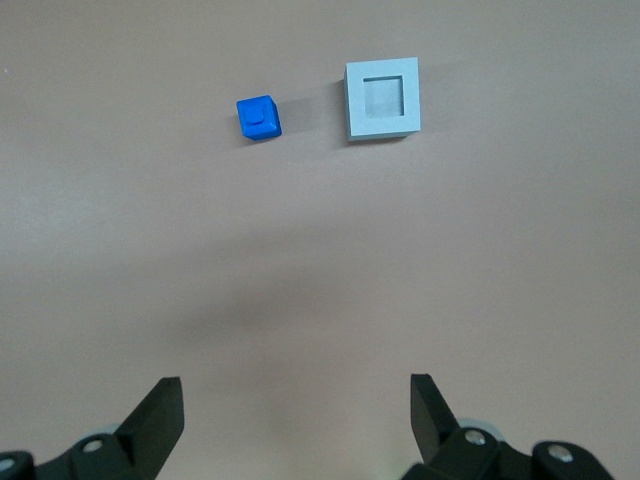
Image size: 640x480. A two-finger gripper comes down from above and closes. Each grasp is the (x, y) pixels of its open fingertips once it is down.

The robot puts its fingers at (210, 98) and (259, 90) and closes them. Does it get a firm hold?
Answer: No

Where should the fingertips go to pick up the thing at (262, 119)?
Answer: [[235, 122], [283, 114]]

